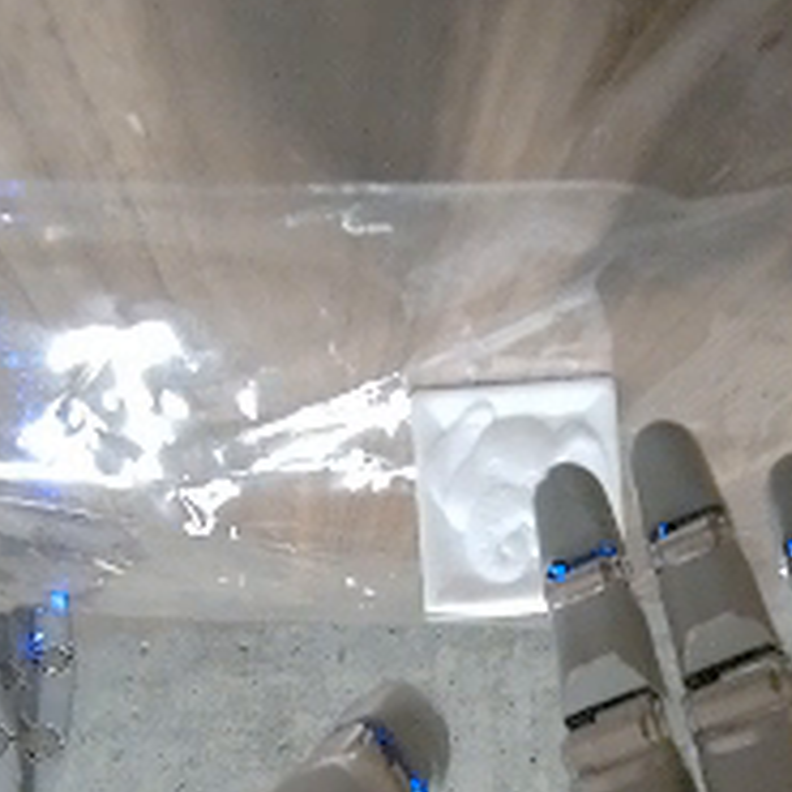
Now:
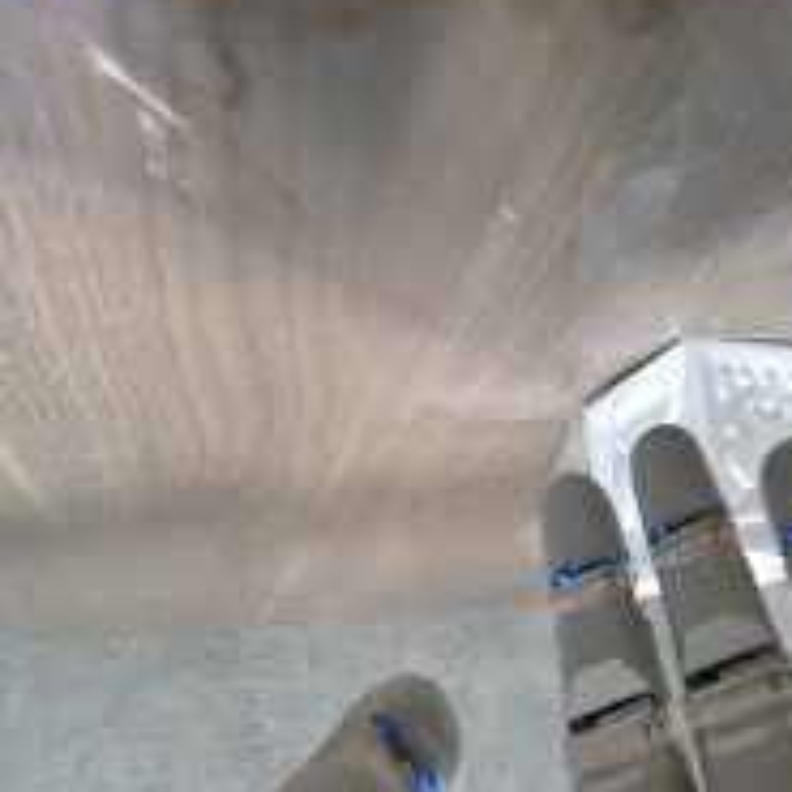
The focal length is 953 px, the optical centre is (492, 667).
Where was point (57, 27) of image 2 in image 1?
out of view
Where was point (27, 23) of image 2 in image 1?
out of view
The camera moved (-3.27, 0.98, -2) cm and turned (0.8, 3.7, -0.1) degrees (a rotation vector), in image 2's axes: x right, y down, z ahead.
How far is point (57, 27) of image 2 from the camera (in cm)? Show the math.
Match in image 1: out of view, so can't triangulate
Estimated depth ≈ 11.3 cm
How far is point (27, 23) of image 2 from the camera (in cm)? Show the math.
Match in image 1: out of view, so can't triangulate
Estimated depth ≈ 11.2 cm
